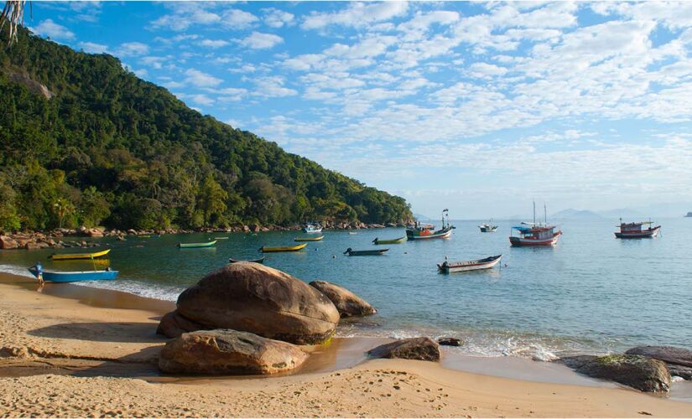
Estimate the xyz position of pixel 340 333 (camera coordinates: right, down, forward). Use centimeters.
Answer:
(-18, 449, 1639)

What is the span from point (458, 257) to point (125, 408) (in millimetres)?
49449

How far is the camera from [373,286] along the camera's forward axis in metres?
29.2

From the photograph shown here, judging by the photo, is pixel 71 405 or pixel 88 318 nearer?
pixel 71 405

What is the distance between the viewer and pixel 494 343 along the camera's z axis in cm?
1544

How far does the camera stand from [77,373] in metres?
10.4

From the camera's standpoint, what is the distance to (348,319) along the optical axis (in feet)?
61.6

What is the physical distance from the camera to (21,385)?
8.14 m

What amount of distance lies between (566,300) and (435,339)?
470 inches

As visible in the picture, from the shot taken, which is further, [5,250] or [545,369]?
[5,250]

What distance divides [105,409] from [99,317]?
36.7 ft

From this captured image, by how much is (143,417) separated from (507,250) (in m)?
60.5

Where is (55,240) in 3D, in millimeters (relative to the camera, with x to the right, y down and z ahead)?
(-37899, 3998, 59344)

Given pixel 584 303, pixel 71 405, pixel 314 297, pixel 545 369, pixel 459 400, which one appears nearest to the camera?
pixel 71 405

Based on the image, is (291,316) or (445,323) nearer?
(291,316)

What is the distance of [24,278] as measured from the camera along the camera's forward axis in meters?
29.2

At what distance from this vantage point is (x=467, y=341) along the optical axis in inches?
616

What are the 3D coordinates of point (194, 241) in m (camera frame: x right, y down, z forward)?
(-23.57, 5.01, 70.56)

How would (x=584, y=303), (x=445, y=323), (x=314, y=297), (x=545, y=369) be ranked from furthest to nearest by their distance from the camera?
(x=584, y=303), (x=445, y=323), (x=314, y=297), (x=545, y=369)

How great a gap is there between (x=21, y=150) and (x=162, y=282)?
6514cm

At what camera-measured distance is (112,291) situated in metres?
25.6

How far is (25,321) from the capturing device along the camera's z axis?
49.2ft

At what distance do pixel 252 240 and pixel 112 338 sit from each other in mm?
62639
